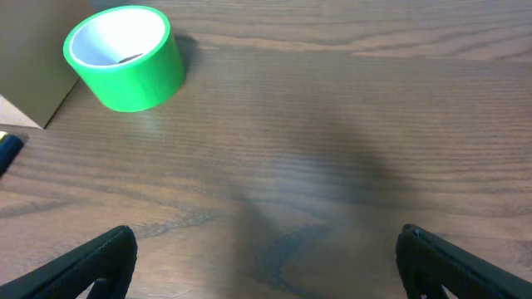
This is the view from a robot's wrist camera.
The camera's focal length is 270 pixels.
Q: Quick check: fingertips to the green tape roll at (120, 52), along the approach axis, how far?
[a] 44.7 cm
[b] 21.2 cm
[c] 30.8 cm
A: b
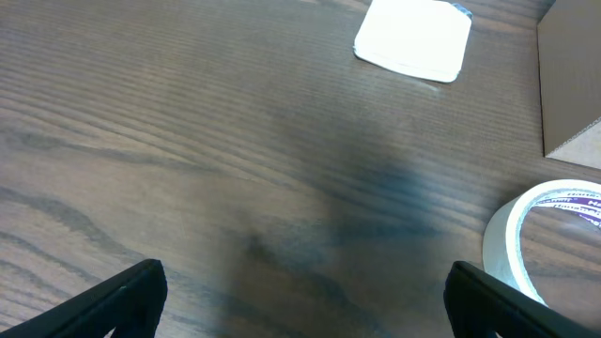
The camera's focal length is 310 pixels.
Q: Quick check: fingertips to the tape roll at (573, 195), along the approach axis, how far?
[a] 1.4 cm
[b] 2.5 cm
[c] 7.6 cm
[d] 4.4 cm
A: c
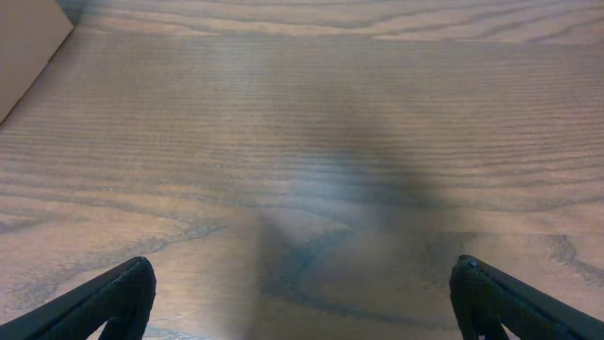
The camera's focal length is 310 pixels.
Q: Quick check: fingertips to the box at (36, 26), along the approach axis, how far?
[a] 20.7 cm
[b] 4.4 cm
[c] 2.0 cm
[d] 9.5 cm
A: a
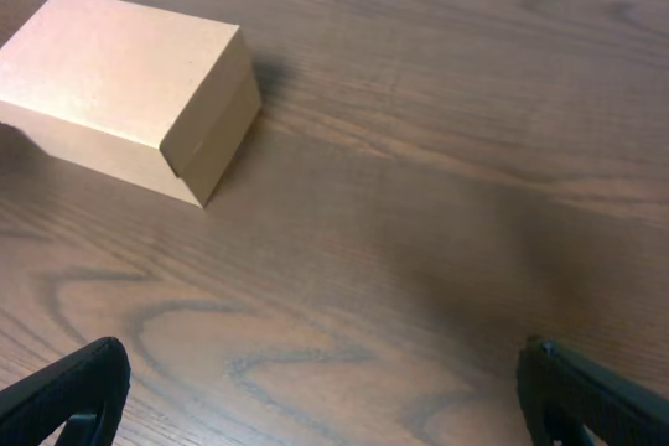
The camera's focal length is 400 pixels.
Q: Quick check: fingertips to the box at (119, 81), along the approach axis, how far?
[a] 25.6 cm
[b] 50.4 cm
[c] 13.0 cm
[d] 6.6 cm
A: a
